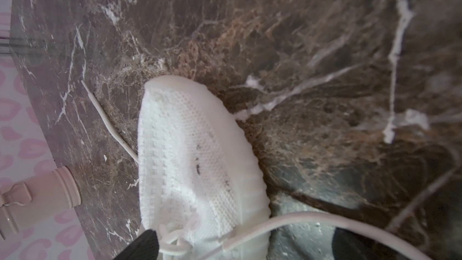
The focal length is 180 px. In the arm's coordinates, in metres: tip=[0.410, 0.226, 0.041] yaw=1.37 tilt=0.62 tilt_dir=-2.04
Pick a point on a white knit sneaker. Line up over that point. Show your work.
White knit sneaker: pixel (205, 199)
Going straight down, the gripper lands at: (256, 224)
Error right in the image ≈ -0.025 m
Error up in the image ≈ 0.013 m
Image right, in the arm's axes = (cos(yaw), sin(yaw)) = (cos(1.37), sin(1.37)) = (0.199, 0.980)
Image up, in the arm's axes = (-sin(yaw), cos(yaw)) = (-0.980, 0.199)
Move = error right · image right + error up · image up = -0.025 · (0.199, 0.980) + 0.013 · (-0.980, 0.199) = (-0.018, -0.022) m
New position = tip + move = (0.410, 0.226) + (-0.018, -0.022) = (0.392, 0.204) m
Length of the move = √((-0.018)² + (-0.022)²) = 0.028 m
Lined up already (within 0.02 m)? 0.028 ≥ 0.02, so no
